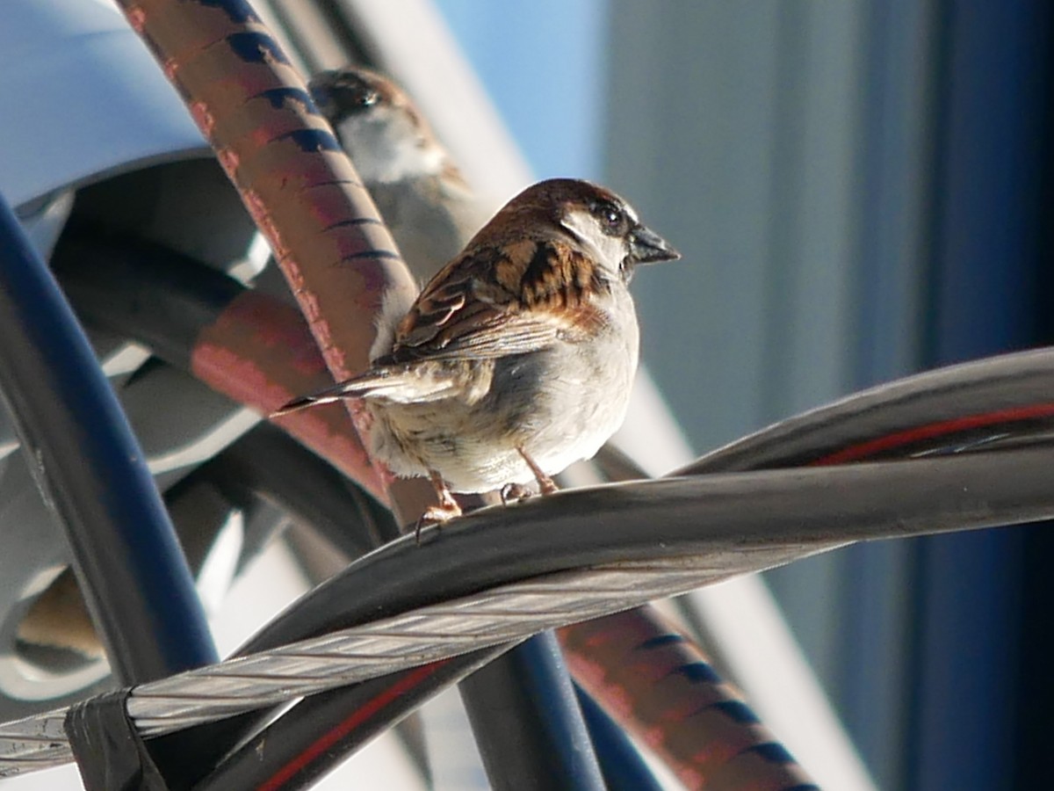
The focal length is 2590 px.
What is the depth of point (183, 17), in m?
0.608
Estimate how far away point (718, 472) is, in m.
0.425
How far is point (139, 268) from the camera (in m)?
0.730
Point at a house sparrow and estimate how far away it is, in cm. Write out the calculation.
Position in the image: (509, 346)
Edge pixels: (401, 473), (632, 210)
Span in pixels = √((632 - 401)² + (473 - 210)²) = 350 px
Actual span ≈ 8.2 cm
Depth = focal length · actual span / span in pixels = 2590 · 8.2 / 350 = 60.7 cm
